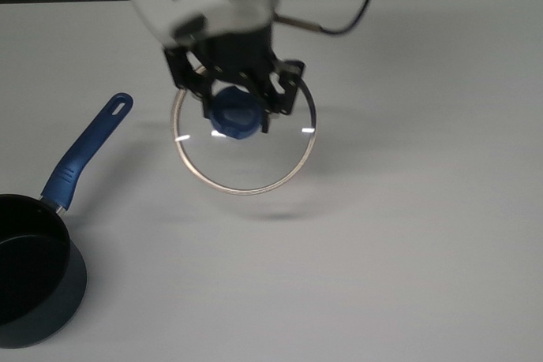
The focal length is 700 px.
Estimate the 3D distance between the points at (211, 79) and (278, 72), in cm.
7.0
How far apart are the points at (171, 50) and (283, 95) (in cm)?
11.8
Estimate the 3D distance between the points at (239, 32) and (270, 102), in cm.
12.2
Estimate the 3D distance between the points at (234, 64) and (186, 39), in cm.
7.5
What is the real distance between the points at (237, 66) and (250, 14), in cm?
7.0
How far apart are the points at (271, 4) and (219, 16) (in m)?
0.051
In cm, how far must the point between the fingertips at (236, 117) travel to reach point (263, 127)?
3.6
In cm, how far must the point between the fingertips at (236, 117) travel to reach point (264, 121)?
4.1
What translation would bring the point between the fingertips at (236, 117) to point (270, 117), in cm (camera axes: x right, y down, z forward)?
4.2, 0.4, -2.4
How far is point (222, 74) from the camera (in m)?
0.719
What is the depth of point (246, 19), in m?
0.613
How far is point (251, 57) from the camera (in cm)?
66.6
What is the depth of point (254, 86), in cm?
71.7
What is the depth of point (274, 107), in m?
0.756
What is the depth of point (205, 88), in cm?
74.2
